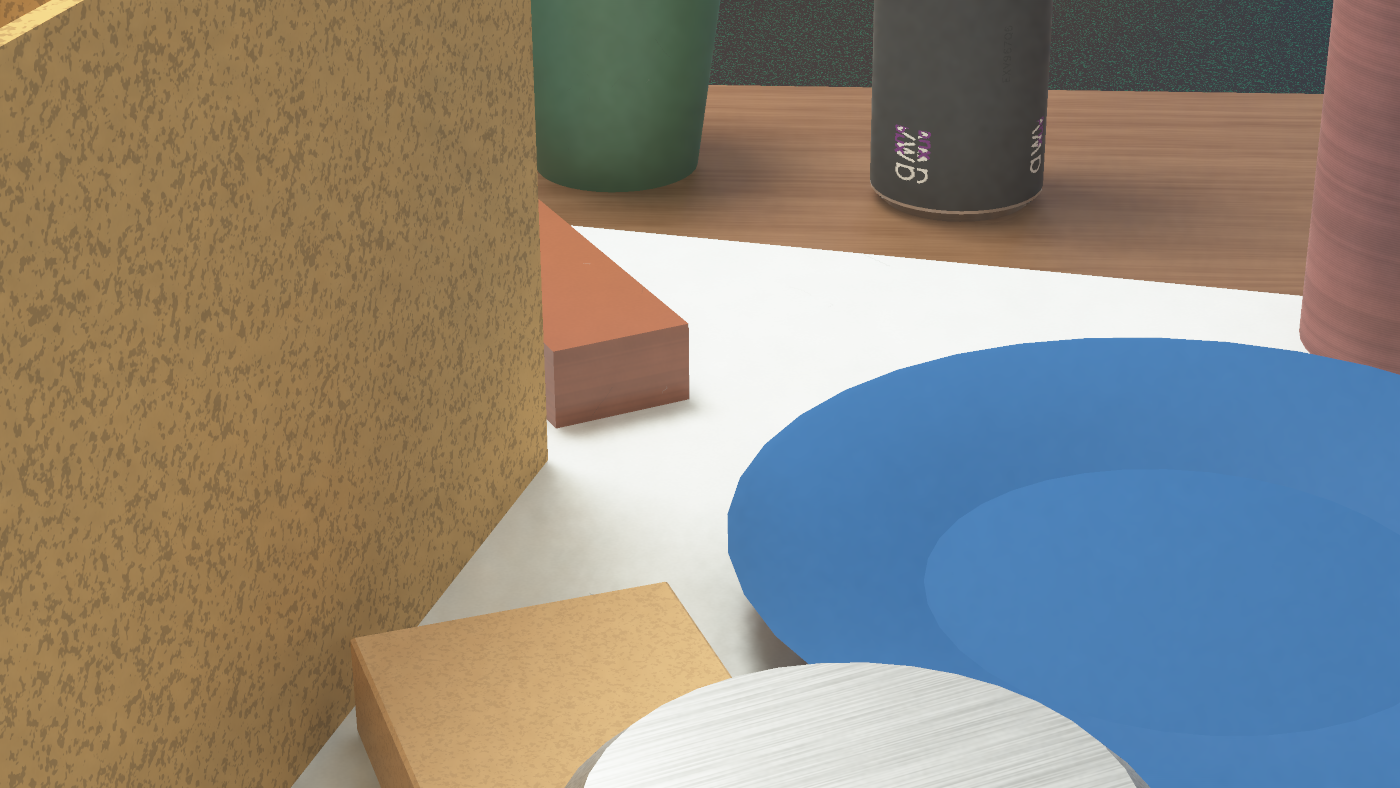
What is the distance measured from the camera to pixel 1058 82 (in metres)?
3.19

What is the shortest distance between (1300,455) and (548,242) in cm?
21.1

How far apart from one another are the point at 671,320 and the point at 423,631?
0.16 m

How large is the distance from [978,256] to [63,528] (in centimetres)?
39.0

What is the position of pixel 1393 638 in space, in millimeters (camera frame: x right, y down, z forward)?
(146, 51, 528)

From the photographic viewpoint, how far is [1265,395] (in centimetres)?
61.1

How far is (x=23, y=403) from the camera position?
37.7 cm

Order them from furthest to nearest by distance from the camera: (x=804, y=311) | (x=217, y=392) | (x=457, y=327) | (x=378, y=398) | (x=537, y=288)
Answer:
(x=804, y=311), (x=537, y=288), (x=457, y=327), (x=378, y=398), (x=217, y=392)

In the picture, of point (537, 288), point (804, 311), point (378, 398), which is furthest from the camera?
point (804, 311)

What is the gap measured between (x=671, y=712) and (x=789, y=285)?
40.6 centimetres

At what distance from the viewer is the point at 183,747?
17.40 inches

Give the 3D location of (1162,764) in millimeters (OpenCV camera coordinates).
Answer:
(86, 69, 468)

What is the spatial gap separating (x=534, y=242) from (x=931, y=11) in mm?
192

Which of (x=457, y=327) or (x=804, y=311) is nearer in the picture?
(x=457, y=327)

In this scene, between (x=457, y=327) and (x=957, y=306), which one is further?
(x=957, y=306)

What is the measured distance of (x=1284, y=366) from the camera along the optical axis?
617 mm

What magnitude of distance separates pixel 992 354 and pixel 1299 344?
101 millimetres

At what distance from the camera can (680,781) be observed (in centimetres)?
29.7

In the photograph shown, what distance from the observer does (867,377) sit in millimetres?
655

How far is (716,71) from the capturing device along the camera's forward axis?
10.648 ft

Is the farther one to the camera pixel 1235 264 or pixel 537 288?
pixel 1235 264

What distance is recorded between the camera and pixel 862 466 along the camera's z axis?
0.58 metres

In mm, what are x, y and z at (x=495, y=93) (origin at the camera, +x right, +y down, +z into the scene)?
(-45, -66, 549)
